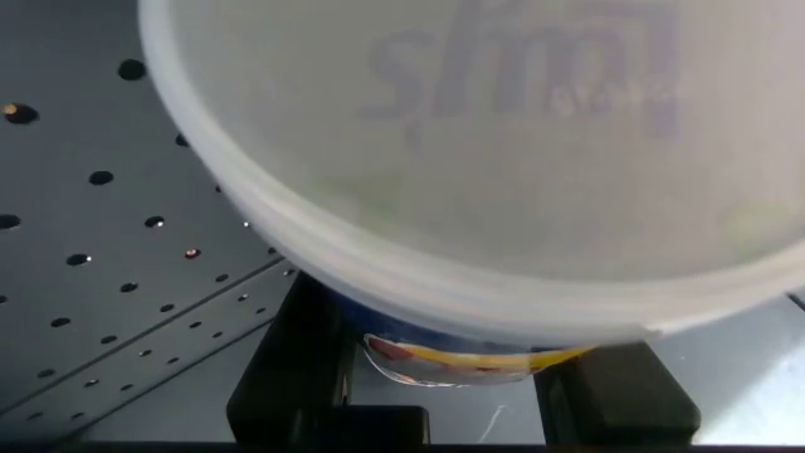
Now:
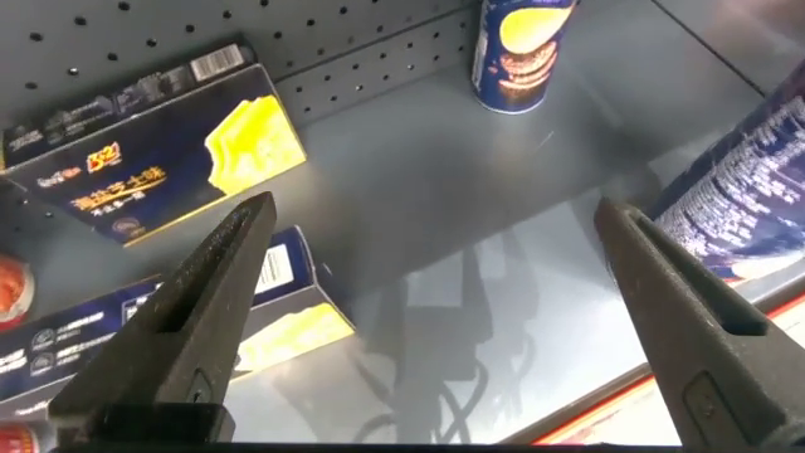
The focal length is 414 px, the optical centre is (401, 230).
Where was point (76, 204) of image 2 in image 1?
out of view
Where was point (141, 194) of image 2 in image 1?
out of view
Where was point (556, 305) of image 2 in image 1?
out of view
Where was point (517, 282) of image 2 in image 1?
out of view
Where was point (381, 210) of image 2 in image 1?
out of view
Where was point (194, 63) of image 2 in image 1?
out of view
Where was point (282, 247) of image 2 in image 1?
out of view
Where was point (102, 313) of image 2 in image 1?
out of view
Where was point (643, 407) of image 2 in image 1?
out of view
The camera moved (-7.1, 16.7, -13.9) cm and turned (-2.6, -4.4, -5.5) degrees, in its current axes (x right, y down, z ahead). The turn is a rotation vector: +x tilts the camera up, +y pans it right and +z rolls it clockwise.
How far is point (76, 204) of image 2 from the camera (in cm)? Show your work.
Match in image 1: out of view, so can't triangulate
Estimated depth ~ 26.5 cm
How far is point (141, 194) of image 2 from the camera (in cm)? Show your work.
Match in image 1: out of view, so can't triangulate
Estimated depth ~ 28.5 cm
